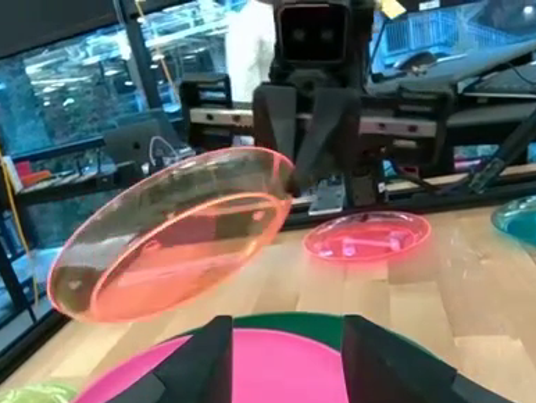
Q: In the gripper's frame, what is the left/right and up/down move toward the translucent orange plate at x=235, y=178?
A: 1.4 centimetres left and 1.9 centimetres up, then it's aligned.
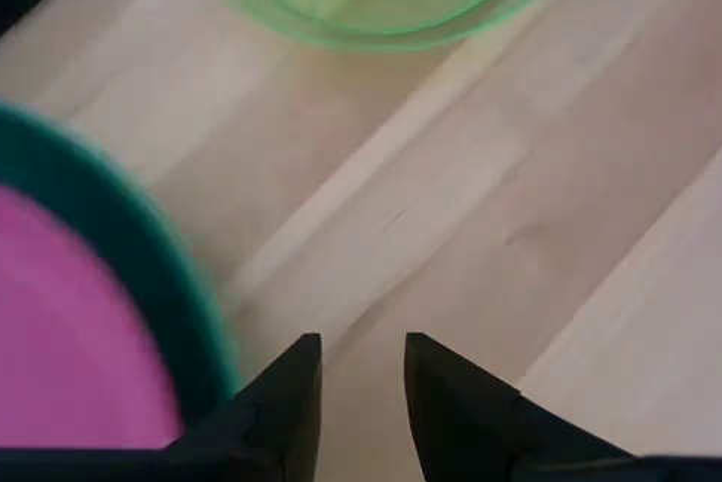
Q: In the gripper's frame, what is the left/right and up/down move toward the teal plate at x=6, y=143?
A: 11.1 centimetres left and 4.1 centimetres up, then it's aligned.
